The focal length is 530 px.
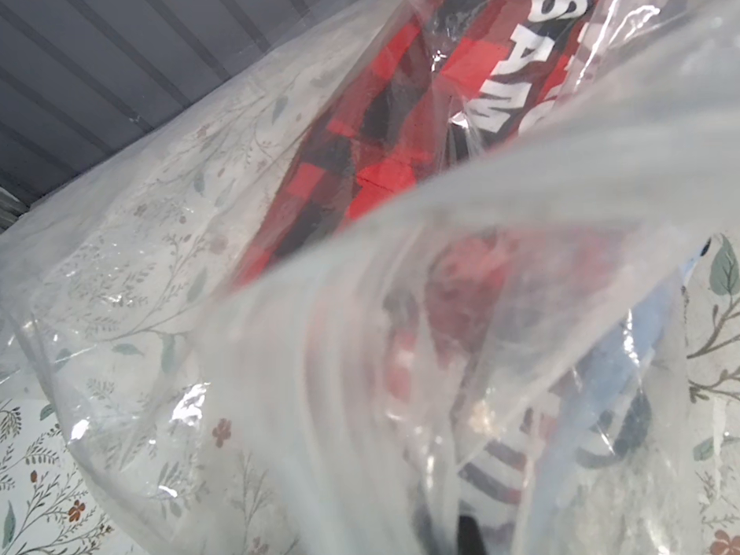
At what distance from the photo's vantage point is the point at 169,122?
589 millimetres

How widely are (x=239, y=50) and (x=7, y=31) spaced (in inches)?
7.59

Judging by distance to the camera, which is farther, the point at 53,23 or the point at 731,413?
the point at 53,23

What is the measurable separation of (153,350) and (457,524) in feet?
1.322

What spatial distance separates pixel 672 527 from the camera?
0.215m

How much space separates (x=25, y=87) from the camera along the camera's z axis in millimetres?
555

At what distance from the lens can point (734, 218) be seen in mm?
257

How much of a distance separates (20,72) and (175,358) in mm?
324

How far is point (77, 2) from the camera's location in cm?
49.6

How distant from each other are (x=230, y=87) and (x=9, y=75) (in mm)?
198

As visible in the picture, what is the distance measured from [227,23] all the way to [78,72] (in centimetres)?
15.2

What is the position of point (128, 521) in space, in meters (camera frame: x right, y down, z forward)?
(-0.155, 0.150, 0.386)

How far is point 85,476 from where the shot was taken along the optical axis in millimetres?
422

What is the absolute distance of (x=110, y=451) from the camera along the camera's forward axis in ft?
1.370

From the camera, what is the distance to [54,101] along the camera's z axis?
571mm

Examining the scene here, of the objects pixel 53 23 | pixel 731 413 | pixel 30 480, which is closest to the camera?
pixel 731 413

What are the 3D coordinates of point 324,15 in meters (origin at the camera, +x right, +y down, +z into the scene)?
(-0.042, -0.244, 0.524)

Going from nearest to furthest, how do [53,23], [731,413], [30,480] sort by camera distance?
1. [731,413]
2. [30,480]
3. [53,23]

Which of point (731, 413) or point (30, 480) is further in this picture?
point (30, 480)

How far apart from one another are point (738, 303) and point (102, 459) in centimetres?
42.5

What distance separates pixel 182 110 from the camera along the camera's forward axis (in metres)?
0.597

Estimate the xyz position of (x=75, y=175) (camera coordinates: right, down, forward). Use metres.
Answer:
(-0.326, -0.110, 0.649)
